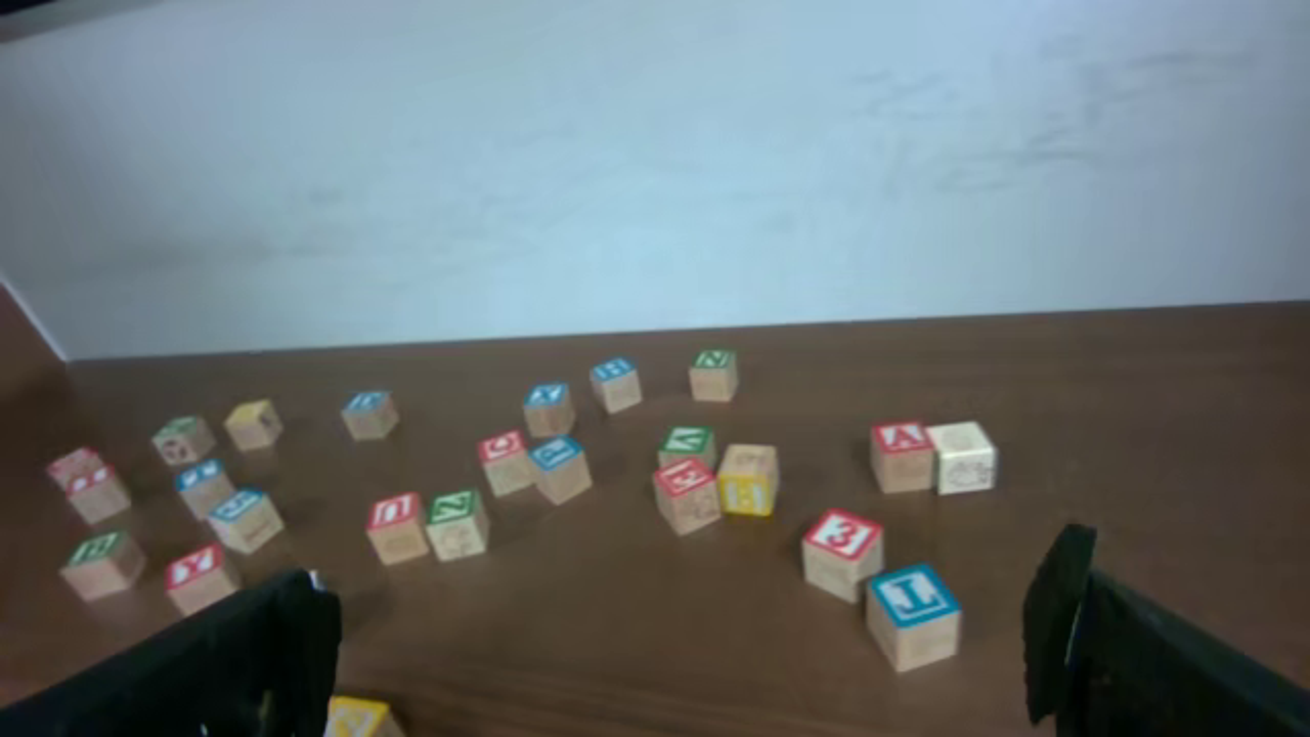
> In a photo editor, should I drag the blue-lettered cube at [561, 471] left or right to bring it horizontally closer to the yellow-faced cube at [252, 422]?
left
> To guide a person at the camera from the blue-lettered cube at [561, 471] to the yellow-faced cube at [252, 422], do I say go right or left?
left
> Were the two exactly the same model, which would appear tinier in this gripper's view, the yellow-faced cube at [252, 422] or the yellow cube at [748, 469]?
the yellow-faced cube
